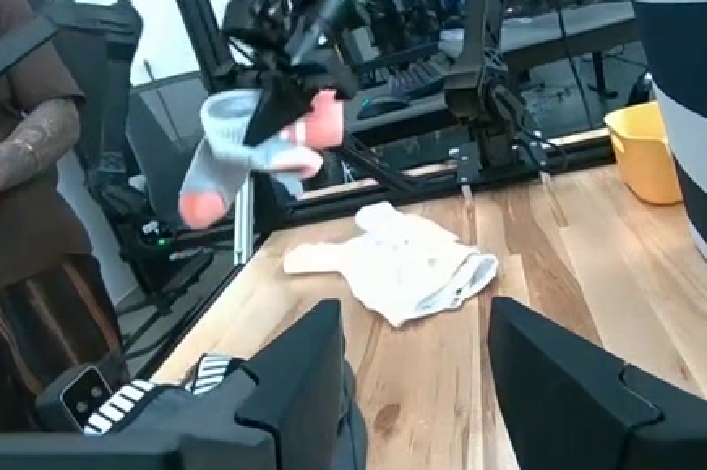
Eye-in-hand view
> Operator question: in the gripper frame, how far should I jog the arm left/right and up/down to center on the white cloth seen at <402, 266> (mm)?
17mm right; 165mm down
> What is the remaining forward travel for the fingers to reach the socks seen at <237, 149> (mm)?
approximately 398mm
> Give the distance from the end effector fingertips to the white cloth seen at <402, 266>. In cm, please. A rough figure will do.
approximately 42cm
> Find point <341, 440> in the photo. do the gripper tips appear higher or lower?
higher
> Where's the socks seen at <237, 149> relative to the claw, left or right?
left
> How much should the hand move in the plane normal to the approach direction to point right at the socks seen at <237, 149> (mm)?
141mm left; 51mm down
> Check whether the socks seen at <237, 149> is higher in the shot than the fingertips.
yes
